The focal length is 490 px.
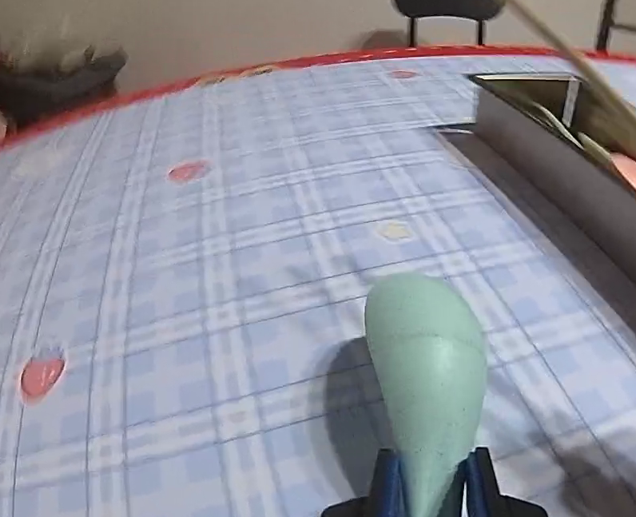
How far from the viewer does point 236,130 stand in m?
0.348

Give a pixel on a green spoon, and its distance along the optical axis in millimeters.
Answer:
[427,377], 119 millimeters

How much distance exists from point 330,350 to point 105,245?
0.149 m

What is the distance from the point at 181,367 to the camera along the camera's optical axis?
17.9 centimetres

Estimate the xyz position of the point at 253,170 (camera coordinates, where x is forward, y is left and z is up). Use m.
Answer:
(0.294, 0.040, 0.053)

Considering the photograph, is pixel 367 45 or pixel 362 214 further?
pixel 367 45

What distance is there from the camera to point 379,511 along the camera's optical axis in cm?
8.5

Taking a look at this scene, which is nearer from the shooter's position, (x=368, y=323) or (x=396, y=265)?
(x=368, y=323)

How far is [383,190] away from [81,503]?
20.5 cm

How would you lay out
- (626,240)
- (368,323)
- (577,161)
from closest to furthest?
1. (368,323)
2. (626,240)
3. (577,161)

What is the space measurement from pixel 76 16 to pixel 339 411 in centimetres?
100.0

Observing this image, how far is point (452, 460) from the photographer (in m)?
0.106

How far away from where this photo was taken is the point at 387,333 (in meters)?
0.132

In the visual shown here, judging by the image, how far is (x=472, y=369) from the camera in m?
0.123

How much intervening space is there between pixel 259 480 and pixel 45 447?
3.50 inches

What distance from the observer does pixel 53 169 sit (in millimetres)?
352

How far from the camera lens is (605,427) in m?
0.136

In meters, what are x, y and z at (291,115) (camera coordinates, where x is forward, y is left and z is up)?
(0.360, 0.023, 0.107)
